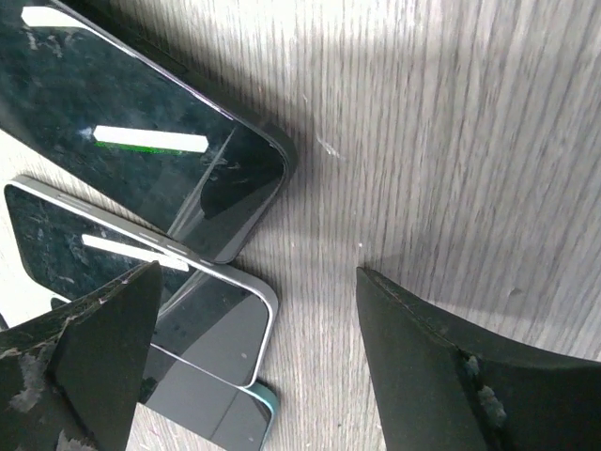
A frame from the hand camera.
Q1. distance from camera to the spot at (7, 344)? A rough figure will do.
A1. Roughly 7 cm.

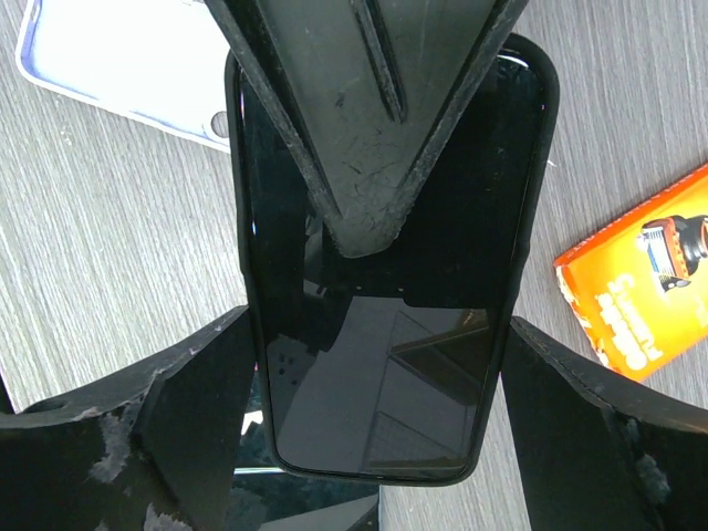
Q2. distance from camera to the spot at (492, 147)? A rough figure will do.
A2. Roughly 11 cm.

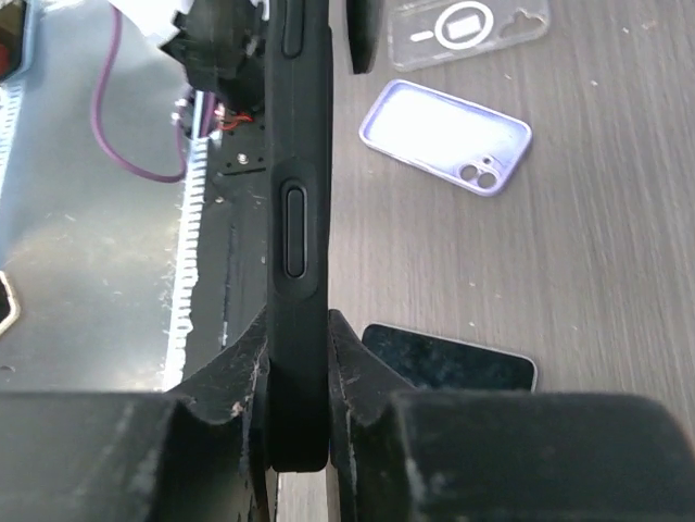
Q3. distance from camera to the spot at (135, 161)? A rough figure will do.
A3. Roughly 58 cm.

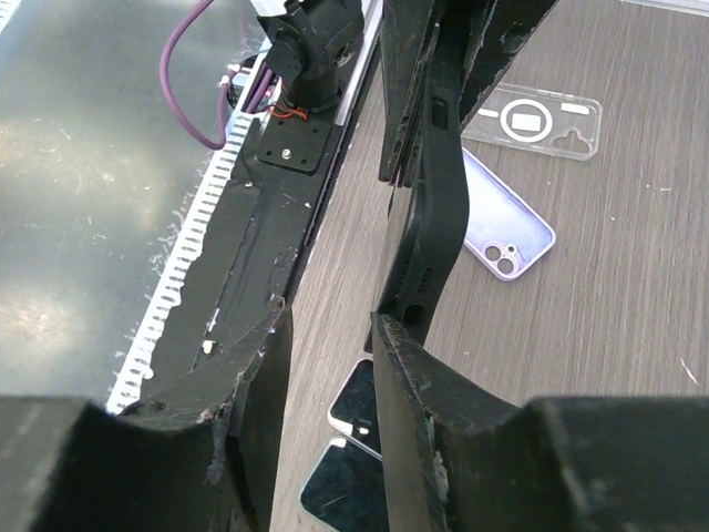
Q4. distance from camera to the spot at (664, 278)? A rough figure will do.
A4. Roughly 48 cm.

